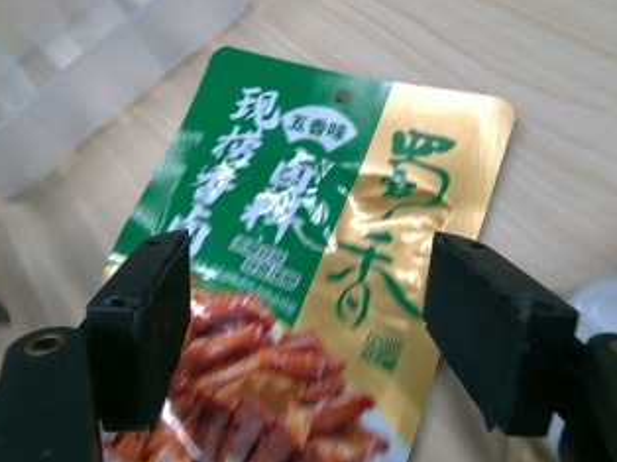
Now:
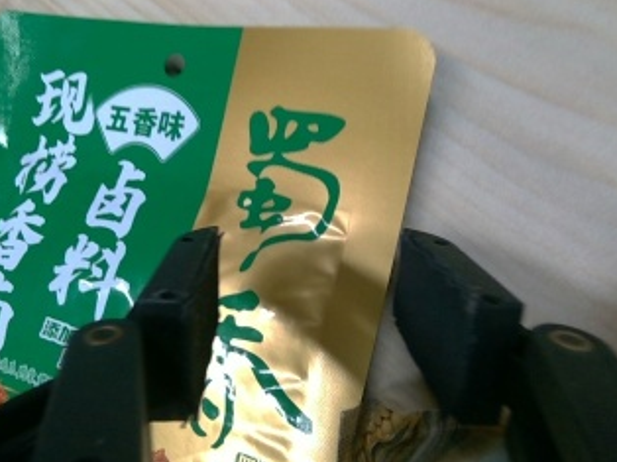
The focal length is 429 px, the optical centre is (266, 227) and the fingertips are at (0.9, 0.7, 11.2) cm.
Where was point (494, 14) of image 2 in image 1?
[547, 94]
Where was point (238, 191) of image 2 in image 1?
[381, 175]
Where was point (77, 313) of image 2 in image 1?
[261, 238]
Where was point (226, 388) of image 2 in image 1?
[365, 289]
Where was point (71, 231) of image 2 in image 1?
[258, 185]
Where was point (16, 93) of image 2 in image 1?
[220, 97]
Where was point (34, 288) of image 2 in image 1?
[227, 217]
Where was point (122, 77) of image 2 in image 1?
[304, 98]
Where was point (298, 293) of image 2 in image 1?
[418, 239]
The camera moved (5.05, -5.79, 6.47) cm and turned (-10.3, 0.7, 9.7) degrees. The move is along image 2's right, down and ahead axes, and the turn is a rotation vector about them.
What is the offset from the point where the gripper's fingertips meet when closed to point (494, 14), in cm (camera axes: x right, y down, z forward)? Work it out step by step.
Match in image 1: (547, 94)
Lens distortion: small
Corrected for the turn = (547, 94) rotated by (10.3, -0.7, -9.7) degrees = (528, -45)
Shift in y = -45 - 14 = -59 px
Pixels from centre = -45 - 227 = -272 px
Depth = (focal length * move down - pixels from centre * move ahead) / shift = (429 * (-5.79) - (-272) * 6.47) / (-59) = (-2483.91 - (-1759.84)) / (-59) = -724.07 / (-59) = 12.3 cm
Right of the camera = (x - centre x) * depth / focal length = (494 - 266) * 12.3 / 429 = 6.5 cm
Down from the camera = (y - centre y) * depth / focal length = (14 - 227) * 12.3 / 429 = -6.1 cm
Offset = (right, down, depth) - fingertips = (6.5, -6.1, 12.3) - (0.9, 0.7, 11.2) = (5.6, -6.8, 1.1) cm
Is that point where the fingertips would close? no
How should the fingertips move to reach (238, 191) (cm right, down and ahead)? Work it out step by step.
Match in image 1: (381, 175)
Lens distortion: small
Corrected for the turn = (381, 175) rotated by (10.3, -0.7, -9.7) degrees = (363, 75)
Shift in x = 363 - 238 = 125 px
Pixels from centre = 363 - 266 = 97 px
Depth = (focal length * move right - pixels from centre * move ahead) / shift = (429 * 5.05 - 97 * 6.47) / 125 = (2166.45 - 627.59) / 125 = 1538.86 / 125 = 12.3 cm
Right of the camera = (x - centre x) * depth / focal length = (238 - 266) * 12.3 / 429 = -0.8 cm
Down from the camera = (y - centre y) * depth / focal length = (191 - 227) * 12.3 / 429 = -1.0 cm
Offset = (right, down, depth) - fingertips = (-0.8, -1.0, 12.3) - (0.9, 0.7, 11.2) = (-1.7, -1.7, 1.1) cm
Is that point where the fingertips would close? no
